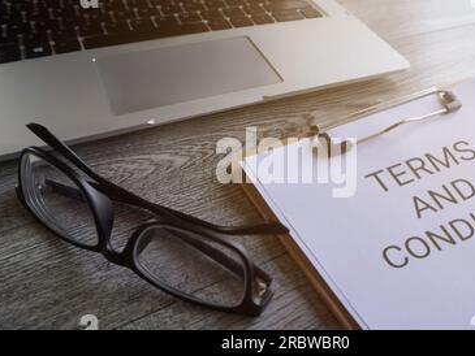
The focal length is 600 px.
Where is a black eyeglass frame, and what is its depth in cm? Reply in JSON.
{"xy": [167, 220], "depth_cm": 27.8}
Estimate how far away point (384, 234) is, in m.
0.290
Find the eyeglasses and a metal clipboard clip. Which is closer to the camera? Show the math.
Eyeglasses: at (154, 241), depth ≈ 29.4 cm
Metal clipboard clip: at (440, 94), depth ≈ 36.6 cm
Comparison: 29.4 < 36.6
Answer: eyeglasses
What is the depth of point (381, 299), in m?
0.268
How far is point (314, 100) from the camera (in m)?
0.381
